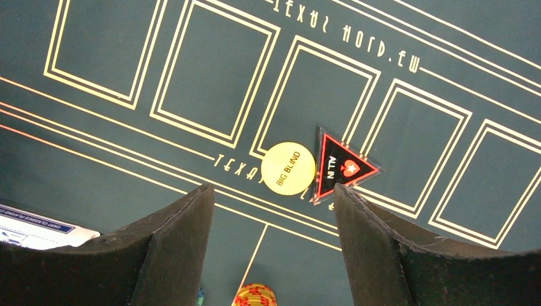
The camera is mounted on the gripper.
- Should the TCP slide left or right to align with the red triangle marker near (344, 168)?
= right
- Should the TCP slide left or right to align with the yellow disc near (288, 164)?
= right
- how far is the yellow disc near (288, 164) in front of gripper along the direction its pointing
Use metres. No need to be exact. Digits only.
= 0.08
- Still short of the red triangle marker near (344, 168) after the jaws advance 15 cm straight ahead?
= No
